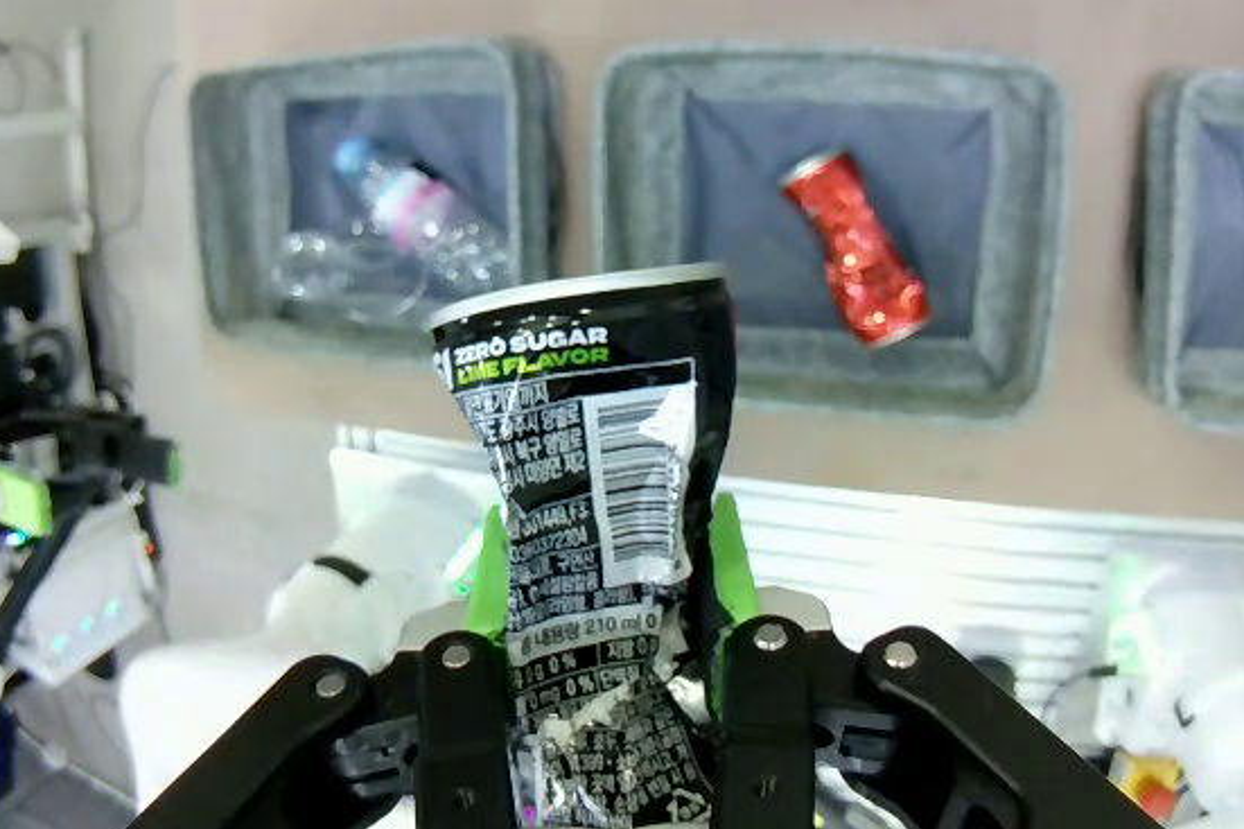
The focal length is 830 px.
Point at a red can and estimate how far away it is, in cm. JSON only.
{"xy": [879, 294], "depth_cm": 49.9}
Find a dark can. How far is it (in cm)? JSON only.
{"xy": [592, 385], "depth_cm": 10.7}
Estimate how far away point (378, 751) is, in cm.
9.7
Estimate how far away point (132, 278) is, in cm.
201.8
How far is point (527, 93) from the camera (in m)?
0.526
